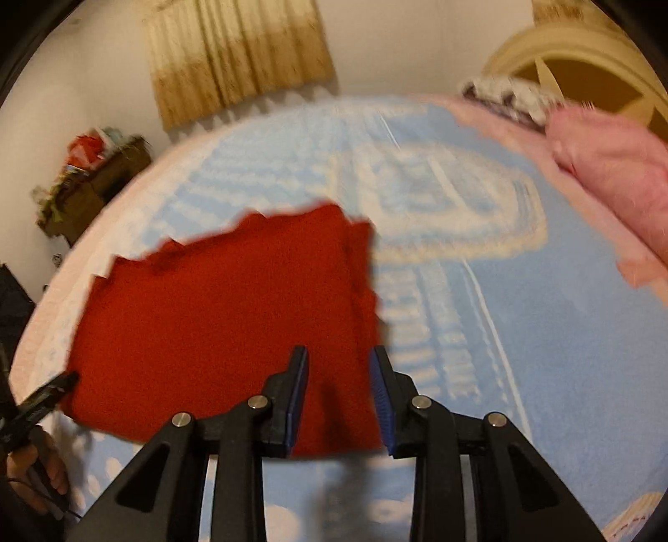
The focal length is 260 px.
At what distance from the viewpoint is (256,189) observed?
1.280 ft

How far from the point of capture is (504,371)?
0.136 meters

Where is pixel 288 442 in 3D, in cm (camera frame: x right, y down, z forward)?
(-1.4, 4.5, 6.3)

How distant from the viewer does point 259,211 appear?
0.336m

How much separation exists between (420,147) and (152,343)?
0.510 meters

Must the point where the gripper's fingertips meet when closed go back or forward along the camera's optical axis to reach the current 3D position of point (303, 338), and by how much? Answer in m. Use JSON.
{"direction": "forward", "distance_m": 0.035}

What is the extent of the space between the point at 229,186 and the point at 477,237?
0.427 metres

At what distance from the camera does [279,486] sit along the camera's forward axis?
0.379 ft

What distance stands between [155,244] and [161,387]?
0.299 m

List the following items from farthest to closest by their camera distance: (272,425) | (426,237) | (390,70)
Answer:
(390,70)
(426,237)
(272,425)

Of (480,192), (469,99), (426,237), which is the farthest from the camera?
(469,99)

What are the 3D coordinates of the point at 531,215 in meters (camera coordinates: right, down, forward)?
(0.250, -0.092, 0.250)

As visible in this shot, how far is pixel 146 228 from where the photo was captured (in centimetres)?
40.8

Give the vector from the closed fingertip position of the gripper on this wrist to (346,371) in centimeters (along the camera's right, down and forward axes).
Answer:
(0.4, 1.2, 1.4)

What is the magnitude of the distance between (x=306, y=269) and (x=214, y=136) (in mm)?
1024

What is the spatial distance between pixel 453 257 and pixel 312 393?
0.176 m

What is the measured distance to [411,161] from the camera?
37.4 cm

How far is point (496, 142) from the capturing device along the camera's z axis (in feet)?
1.379

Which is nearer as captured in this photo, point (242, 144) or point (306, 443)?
point (306, 443)

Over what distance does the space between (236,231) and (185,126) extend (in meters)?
2.316

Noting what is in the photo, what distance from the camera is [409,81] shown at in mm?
1507

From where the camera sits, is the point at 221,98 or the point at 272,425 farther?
the point at 221,98

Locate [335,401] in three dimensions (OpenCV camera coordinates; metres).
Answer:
(-0.001, 0.065, 0.135)

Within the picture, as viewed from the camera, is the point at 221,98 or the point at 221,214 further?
the point at 221,98

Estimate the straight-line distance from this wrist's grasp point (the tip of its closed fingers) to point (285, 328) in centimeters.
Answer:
6.0

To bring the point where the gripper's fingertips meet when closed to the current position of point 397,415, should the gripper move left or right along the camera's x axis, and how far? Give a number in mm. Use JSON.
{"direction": "right", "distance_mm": 18}

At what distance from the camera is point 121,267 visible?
301 millimetres
